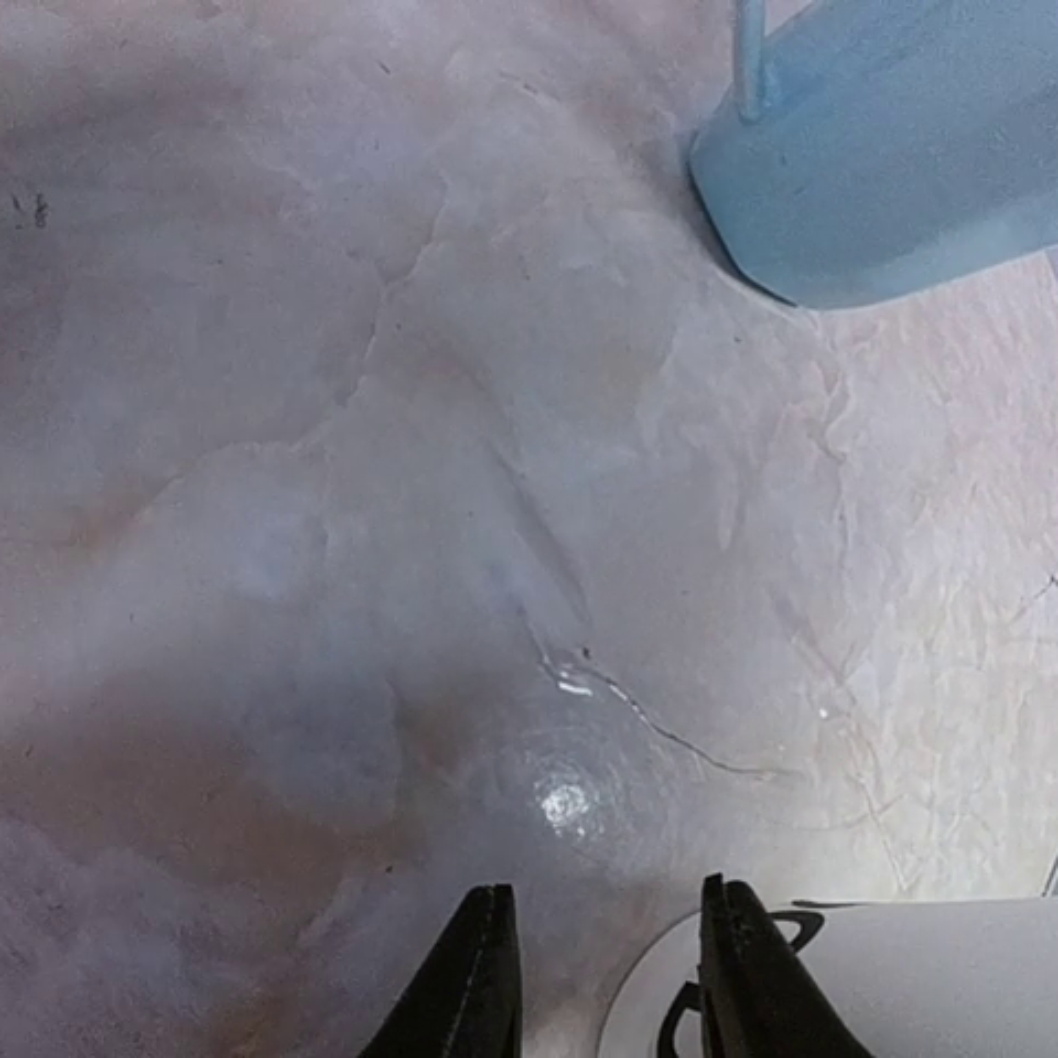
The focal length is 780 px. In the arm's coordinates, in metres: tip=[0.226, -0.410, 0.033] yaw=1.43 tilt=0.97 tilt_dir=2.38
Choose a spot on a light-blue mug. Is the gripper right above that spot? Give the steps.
Light-blue mug: pixel (893, 148)
Spot straight below the gripper: (501, 889)
Offset right in the image ≈ 0.052 m
Offset up in the image ≈ 0.135 m
Image right, in the arm's axes = (cos(yaw), sin(yaw)) = (cos(1.43), sin(1.43)) = (0.140, 0.990)
Image up, in the arm's axes = (-sin(yaw), cos(yaw)) = (-0.990, 0.140)
Move = offset right × image right + offset up × image up = 0.052 × (0.140, 0.990) + 0.135 × (-0.990, 0.140) = (-0.126, 0.070) m
Goal = tip + move = (0.226, -0.410) + (-0.126, 0.070) = (0.100, -0.340) m
Distance to move = √((-0.126)² + 0.070²) = 0.144 m
Lined up (within 0.02 m)? 0.144 ≥ 0.02, so no
